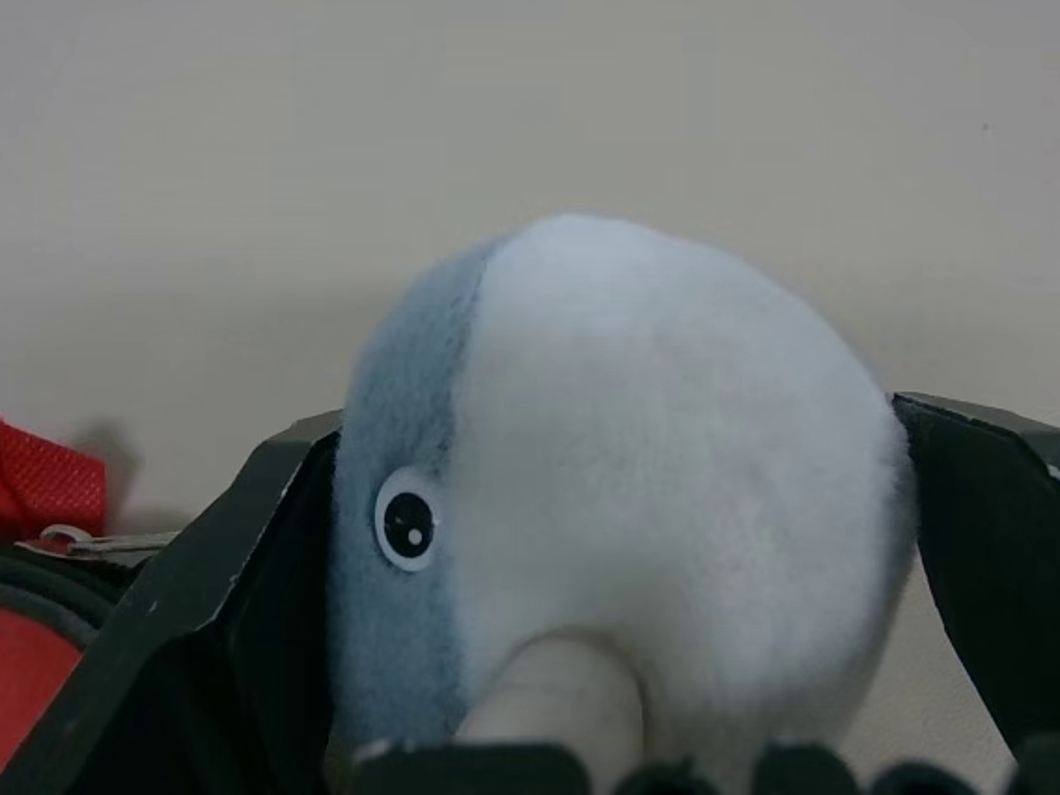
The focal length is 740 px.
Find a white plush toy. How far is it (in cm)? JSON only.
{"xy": [620, 460], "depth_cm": 7.1}
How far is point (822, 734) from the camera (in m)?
0.074
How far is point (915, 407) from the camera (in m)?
0.090
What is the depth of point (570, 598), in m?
0.069
